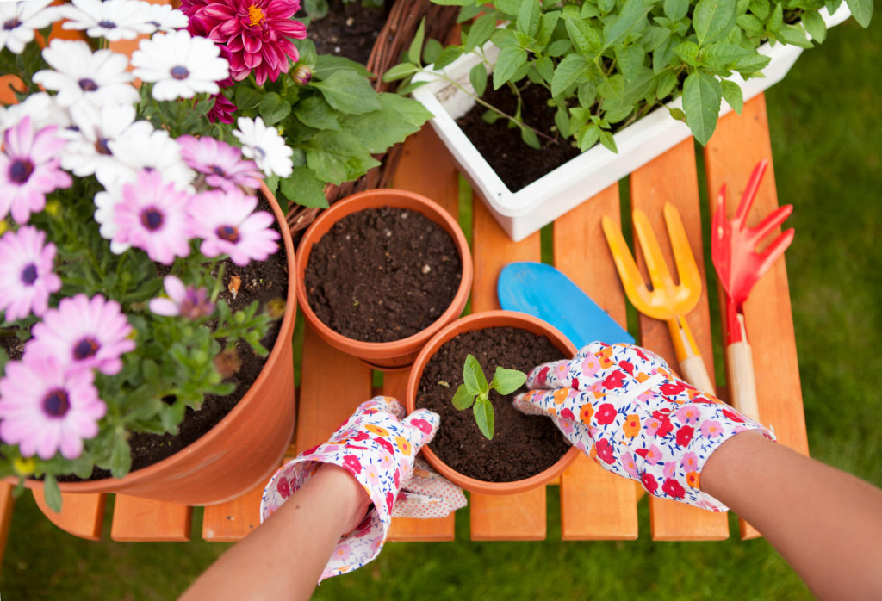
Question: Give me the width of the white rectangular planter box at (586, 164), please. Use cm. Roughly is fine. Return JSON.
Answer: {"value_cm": 15}

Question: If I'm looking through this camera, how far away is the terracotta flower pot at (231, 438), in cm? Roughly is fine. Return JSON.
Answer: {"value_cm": 61}

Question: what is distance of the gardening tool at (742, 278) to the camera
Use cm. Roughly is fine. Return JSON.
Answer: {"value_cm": 77}

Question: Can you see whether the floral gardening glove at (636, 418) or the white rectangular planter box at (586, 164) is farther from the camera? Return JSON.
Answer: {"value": "white rectangular planter box"}

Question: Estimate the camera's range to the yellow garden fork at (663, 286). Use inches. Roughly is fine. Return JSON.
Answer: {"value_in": 31}

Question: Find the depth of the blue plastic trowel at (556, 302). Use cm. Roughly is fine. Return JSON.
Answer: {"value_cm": 78}

